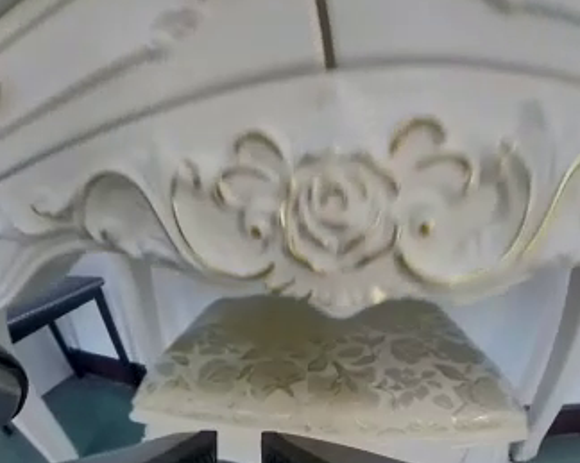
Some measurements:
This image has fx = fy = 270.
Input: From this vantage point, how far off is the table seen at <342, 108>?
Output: About 0.085 meters from the camera.
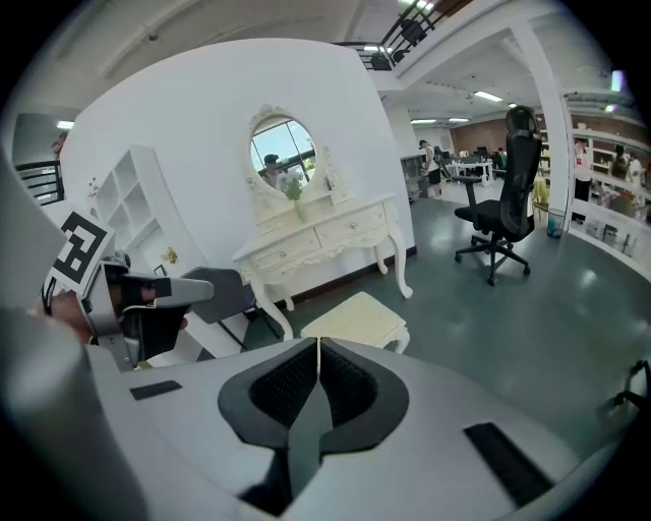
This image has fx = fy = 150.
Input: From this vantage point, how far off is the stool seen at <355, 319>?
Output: About 0.580 meters from the camera.
